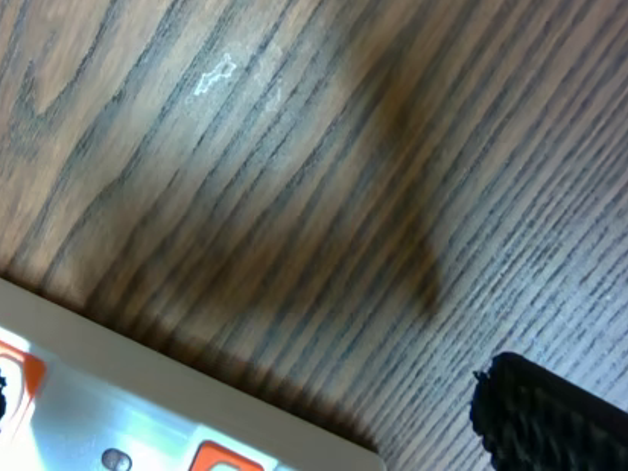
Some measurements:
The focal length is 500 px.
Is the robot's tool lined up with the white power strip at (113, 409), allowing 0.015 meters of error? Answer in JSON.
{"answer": false}

